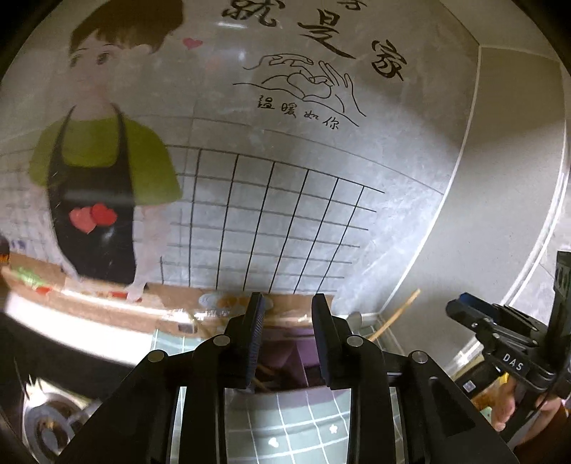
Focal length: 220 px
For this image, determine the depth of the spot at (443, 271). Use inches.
Estimated at 12.1 in.
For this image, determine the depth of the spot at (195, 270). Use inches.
Estimated at 10.9 in.
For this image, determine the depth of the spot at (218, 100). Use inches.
Estimated at 7.0 in.
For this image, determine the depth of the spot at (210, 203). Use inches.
Estimated at 9.3 in.
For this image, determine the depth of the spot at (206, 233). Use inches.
Estimated at 10.0 in.
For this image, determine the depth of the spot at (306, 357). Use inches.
Estimated at 12.0 in.
